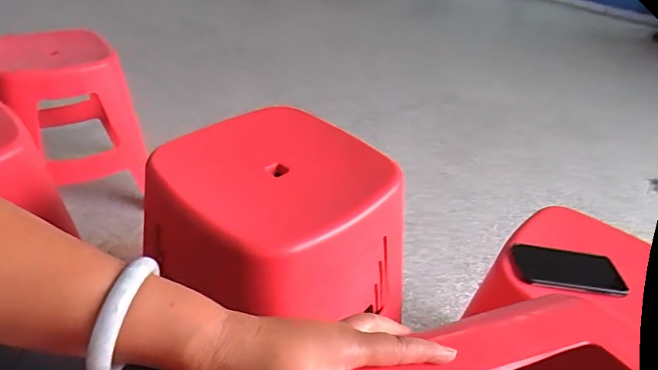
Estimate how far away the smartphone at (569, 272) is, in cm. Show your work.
Edge pixels: (512, 263), (623, 278)
True size across the line of sight ≈ 16.6 cm
Size in pixels = √((623 - 512)² + (278 - 263)²) = 112 px
Focal length ≈ 470 px
Distance = focal length · true size / size in pixels = 470 · 16.6 / 112 = 69.7 cm
